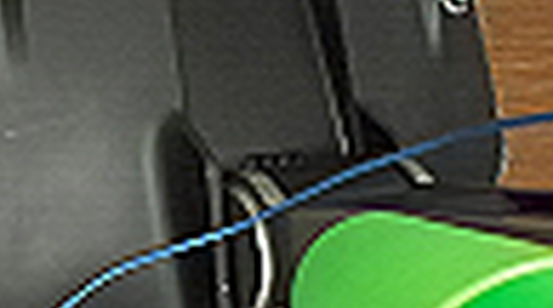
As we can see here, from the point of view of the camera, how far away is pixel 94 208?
15.49 inches

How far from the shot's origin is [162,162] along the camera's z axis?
0.42 metres

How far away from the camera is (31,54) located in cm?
39.0

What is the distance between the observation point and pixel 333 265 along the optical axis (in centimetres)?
17.2

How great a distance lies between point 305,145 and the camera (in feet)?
1.78

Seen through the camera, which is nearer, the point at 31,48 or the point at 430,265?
the point at 430,265

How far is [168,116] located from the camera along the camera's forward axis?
1.425ft

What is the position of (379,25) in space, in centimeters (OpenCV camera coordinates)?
(11.2, -14.2, 58.8)

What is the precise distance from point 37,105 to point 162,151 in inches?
4.09

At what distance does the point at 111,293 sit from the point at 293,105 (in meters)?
0.27

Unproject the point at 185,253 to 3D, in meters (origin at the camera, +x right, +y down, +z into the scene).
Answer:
(-0.074, 0.081, 0.412)

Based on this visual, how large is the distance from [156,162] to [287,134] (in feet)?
0.53

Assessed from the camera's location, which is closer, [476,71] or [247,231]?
[247,231]

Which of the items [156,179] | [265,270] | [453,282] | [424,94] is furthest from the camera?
[424,94]

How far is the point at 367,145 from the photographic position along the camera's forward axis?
555mm

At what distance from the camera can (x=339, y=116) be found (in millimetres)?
567

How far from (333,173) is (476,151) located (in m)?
0.30
